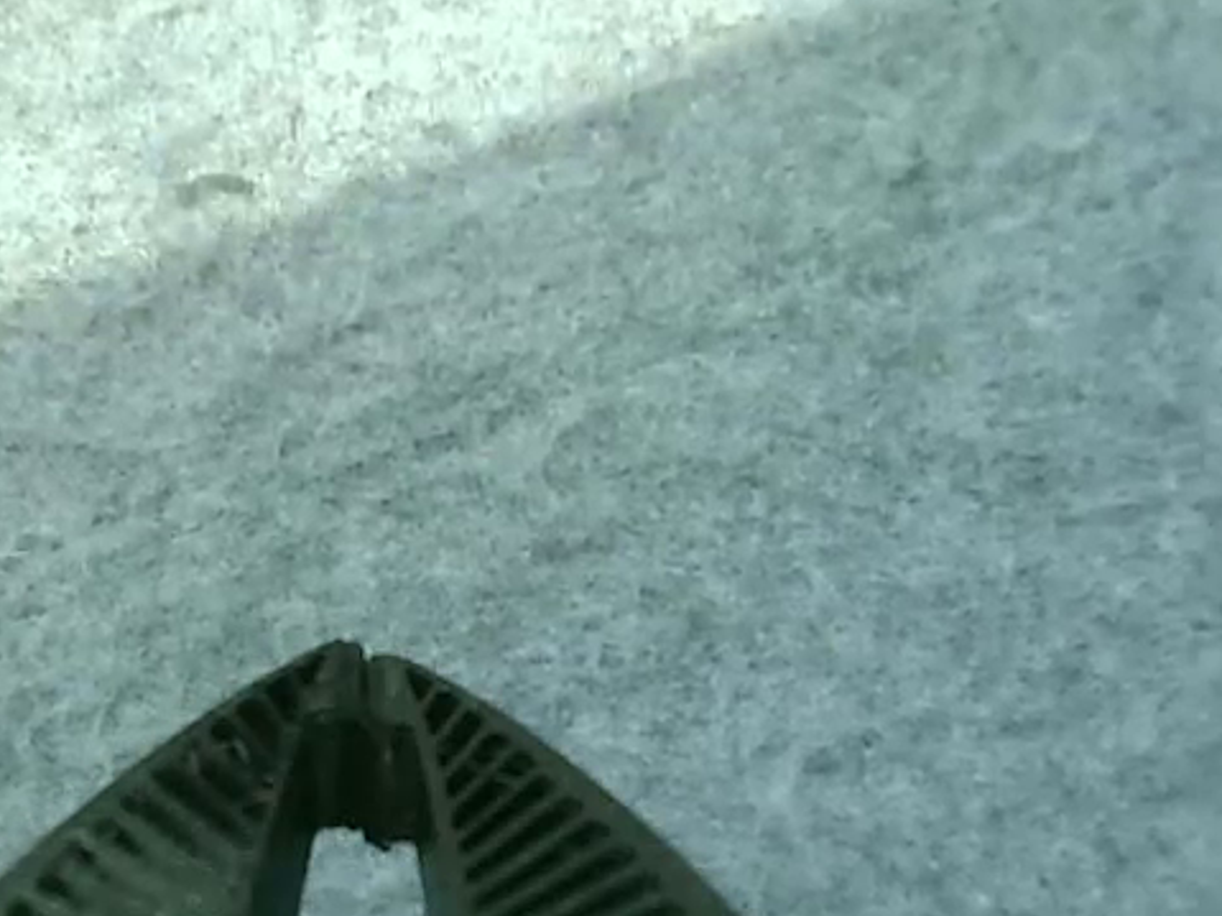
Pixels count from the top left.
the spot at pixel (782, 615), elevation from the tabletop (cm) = 0.0
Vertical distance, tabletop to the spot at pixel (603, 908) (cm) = 6.8
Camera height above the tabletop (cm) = 16.4
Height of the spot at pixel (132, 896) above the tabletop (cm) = 7.3
